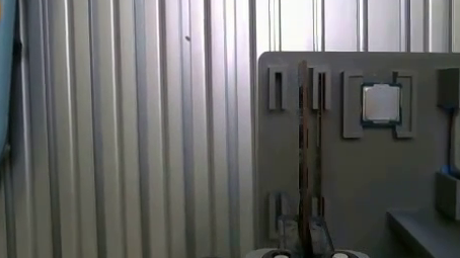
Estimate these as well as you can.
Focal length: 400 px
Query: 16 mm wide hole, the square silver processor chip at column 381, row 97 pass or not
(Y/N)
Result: N.
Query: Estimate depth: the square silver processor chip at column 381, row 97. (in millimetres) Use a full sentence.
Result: Measured from the camera, the square silver processor chip at column 381, row 97 is 341 mm away.
